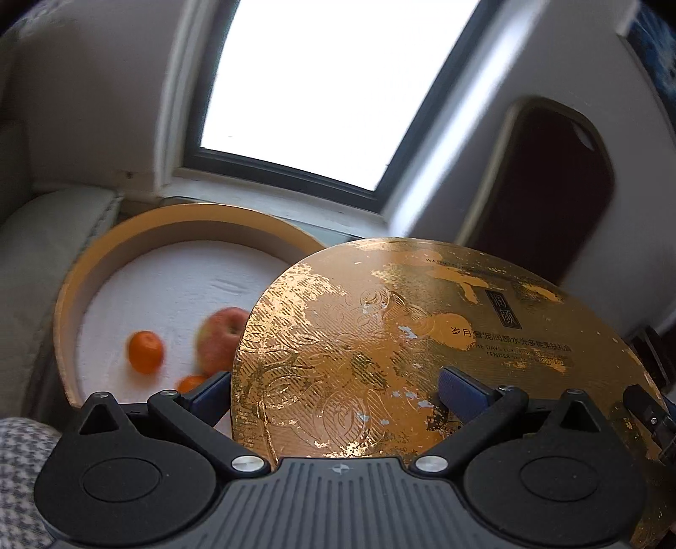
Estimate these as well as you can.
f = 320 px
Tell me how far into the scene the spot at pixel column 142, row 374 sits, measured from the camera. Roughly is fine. 0.26 m
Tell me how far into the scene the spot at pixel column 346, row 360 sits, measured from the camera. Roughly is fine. 0.14 m
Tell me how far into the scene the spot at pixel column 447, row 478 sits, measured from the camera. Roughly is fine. 0.06 m
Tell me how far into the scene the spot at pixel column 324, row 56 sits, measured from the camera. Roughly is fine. 0.50 m
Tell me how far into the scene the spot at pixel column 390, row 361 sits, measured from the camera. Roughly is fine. 0.15 m
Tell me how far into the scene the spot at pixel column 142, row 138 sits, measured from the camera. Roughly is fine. 0.44 m
